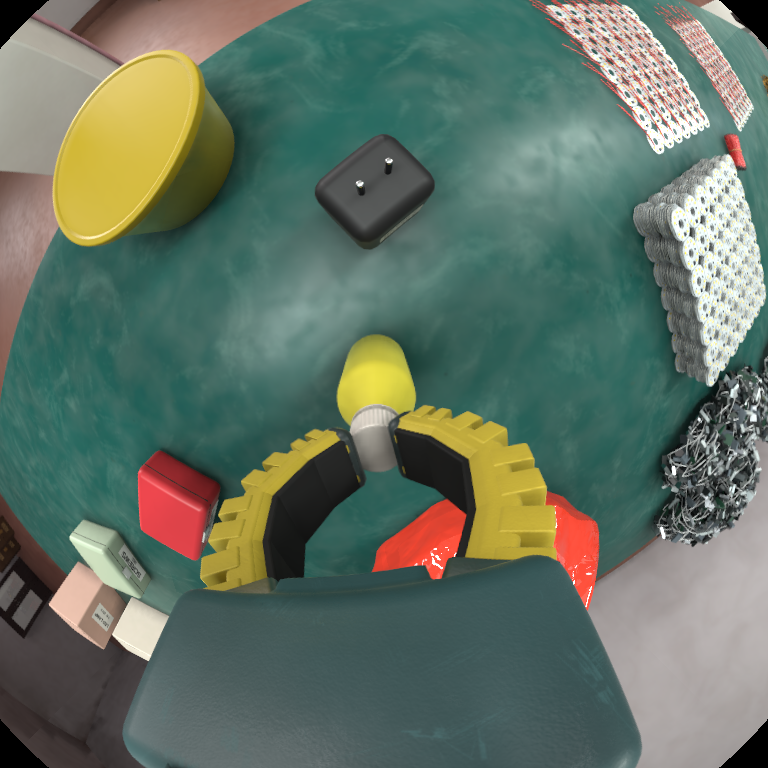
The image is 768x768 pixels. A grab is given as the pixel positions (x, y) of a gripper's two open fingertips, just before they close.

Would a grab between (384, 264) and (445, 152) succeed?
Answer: No

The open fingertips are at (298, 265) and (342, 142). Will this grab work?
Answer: No

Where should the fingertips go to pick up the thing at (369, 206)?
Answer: [[322, 234], [426, 151]]

